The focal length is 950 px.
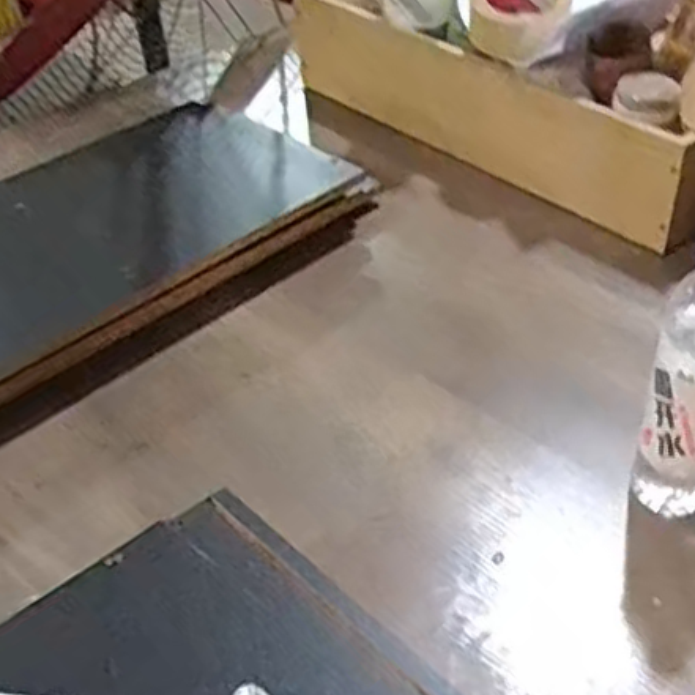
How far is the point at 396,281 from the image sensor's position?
0.997 metres

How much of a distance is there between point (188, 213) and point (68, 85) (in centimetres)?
50.3

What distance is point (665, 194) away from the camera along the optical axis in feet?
3.186

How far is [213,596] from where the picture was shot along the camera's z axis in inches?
21.49

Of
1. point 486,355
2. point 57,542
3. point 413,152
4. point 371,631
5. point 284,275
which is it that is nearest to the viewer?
point 371,631

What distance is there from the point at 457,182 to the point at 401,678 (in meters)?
0.742

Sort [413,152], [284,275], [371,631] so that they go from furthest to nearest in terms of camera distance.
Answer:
[413,152] → [284,275] → [371,631]

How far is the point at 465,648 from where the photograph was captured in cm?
61.9

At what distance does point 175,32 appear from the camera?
142.1 centimetres

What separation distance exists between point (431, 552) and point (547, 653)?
0.119 metres

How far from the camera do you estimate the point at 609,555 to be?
680 millimetres

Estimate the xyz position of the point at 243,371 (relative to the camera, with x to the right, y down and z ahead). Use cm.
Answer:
(-8.8, 2.3, 86.0)

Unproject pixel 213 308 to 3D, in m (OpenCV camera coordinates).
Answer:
(-0.125, -0.034, 0.961)

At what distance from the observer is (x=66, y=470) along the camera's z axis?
78.2 centimetres

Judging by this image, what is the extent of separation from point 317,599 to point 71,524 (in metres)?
0.276

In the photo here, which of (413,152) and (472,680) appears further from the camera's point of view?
(413,152)

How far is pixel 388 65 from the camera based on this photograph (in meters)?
1.186

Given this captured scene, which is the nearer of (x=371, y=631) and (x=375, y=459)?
(x=371, y=631)

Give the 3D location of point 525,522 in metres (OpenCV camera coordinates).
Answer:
(0.136, 0.134, 0.713)

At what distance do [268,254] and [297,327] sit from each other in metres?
0.089

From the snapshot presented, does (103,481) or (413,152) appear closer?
(103,481)

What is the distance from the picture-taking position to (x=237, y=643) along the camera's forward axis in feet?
1.711

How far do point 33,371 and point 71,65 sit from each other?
669mm
